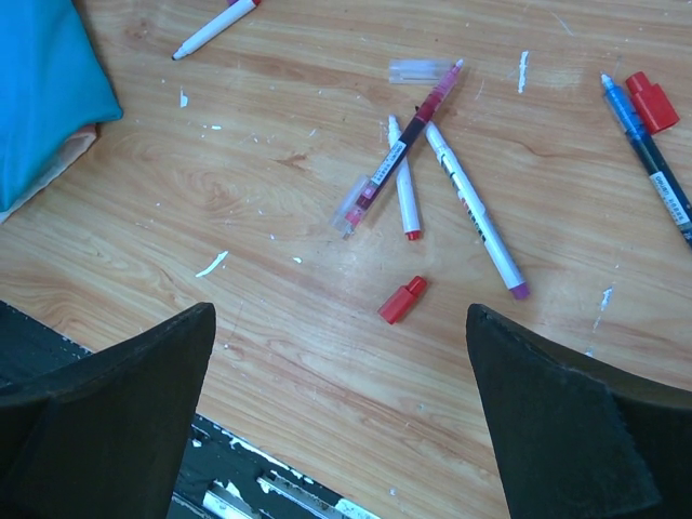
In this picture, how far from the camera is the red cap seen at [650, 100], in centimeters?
22.2 cm
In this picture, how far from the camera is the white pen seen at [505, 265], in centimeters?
24.3 cm
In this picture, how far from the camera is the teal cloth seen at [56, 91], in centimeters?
34.4 cm
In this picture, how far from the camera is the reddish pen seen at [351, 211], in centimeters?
26.6 cm
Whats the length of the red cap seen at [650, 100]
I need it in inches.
1.4 in
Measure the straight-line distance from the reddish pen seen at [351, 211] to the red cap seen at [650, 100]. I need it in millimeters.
173 mm
